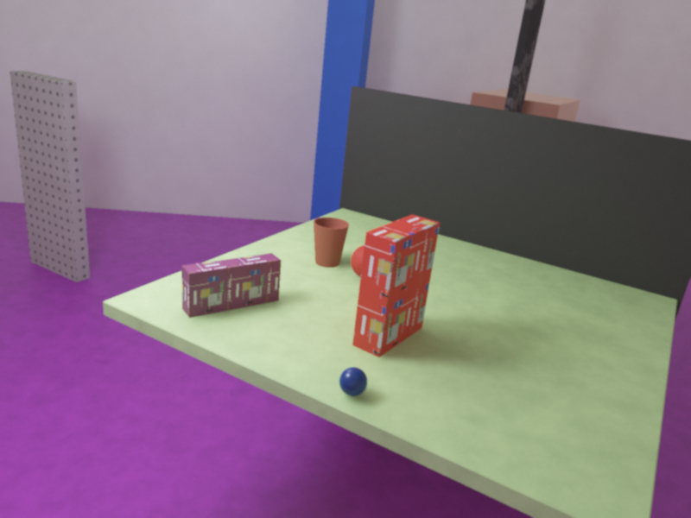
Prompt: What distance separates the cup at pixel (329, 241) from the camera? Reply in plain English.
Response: Estimated at 1.27 m.

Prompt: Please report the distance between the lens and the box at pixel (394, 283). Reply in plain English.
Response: Approximately 0.93 m.

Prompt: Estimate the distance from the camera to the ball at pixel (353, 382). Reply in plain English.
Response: 0.84 m from the camera.

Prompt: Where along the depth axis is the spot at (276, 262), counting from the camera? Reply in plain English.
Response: I'd estimate 1.09 m.

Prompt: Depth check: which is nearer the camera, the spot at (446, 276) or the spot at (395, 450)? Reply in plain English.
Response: The closer one is the spot at (395, 450).

